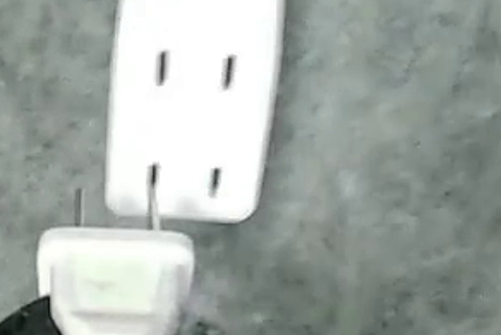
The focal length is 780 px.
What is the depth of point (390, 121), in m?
0.186
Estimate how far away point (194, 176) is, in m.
0.163
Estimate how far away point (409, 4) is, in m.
0.175
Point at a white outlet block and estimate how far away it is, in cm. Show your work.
Location: (196, 102)
Opposite edges: (113, 57), (279, 69)
Apparent size = √((279 − 113)² + (69 − 57)²) = 166 px
Real size ≈ 3.3 cm
Depth = focal length × real size ÷ apparent size = 780 × 3.3 ÷ 166 = 15.5 cm
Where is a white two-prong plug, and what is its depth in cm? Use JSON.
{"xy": [117, 294], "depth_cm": 12.3}
